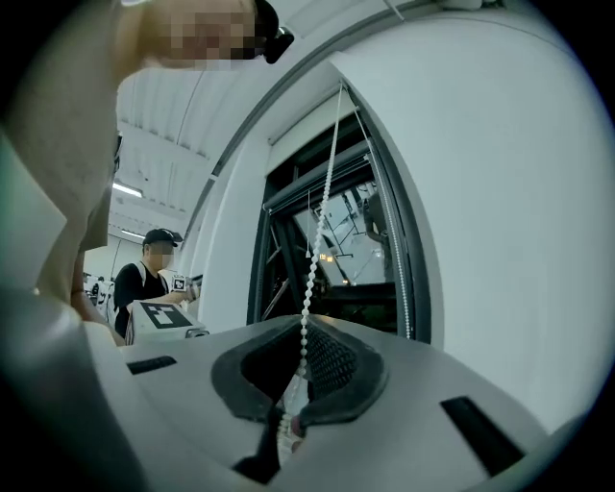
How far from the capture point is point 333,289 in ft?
3.653

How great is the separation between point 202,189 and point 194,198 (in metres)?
0.491

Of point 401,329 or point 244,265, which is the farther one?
point 244,265

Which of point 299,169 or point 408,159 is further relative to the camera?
point 299,169

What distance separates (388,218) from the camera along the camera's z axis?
40.1 cm

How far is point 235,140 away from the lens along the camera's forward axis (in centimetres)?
127.7

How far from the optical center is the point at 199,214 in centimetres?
260.1

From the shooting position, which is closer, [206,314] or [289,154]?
[206,314]

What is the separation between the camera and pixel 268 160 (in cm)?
107.9

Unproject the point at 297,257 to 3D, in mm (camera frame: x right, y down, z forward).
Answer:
(-55, 88, 1038)

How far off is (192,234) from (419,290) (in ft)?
12.576

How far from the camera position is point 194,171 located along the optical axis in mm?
1750

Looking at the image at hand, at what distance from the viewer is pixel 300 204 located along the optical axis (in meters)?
0.805

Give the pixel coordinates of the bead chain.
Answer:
(316, 259)

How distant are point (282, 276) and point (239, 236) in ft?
1.203

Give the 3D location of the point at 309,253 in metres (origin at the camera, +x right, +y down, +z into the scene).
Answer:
(0.037, 0.066, 1.127)

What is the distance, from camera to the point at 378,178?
17.89 inches

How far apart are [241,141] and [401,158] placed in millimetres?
1703
